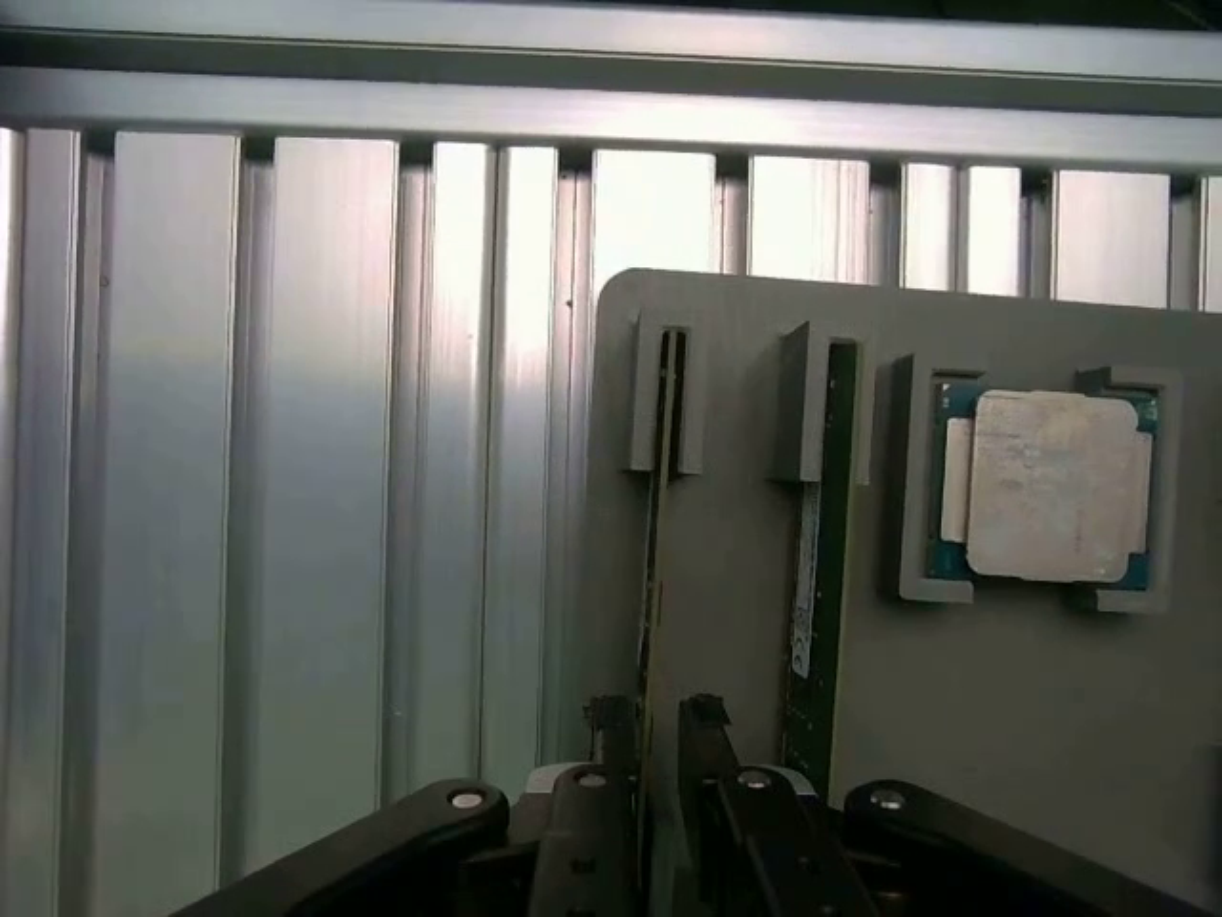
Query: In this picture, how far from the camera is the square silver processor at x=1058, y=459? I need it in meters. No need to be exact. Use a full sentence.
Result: The distance from the camera to the square silver processor at x=1058, y=459 is 0.17 m.
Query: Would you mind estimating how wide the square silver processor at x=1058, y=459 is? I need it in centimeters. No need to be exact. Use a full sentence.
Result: From the image, the width of the square silver processor at x=1058, y=459 is estimated at 4 cm.
